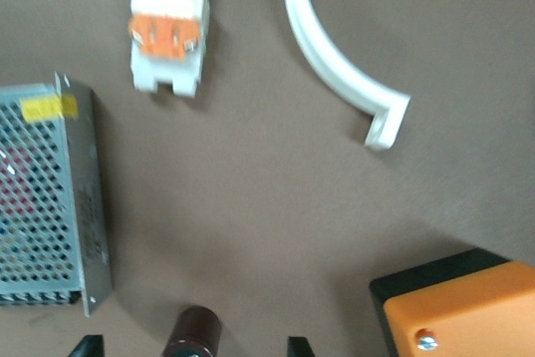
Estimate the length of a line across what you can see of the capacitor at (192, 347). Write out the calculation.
Real size ≈ 2.7 cm
Edge pixels: (166, 342), (217, 352)
Apparent size = √((217 - 166)² + (352 - 342)²) = 52 px
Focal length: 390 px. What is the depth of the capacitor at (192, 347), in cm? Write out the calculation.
Distance from the camera = focal length × real size / apparent size = 390 × 2.7 / 52 = 20.2 cm
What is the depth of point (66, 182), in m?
0.195
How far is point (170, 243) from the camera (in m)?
0.236
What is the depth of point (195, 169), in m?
0.227
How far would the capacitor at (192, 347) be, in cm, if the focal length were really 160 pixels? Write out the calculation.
Distance from the camera = focal length × real size / apparent size = 160 × 2.7 / 52 = 8.3 cm
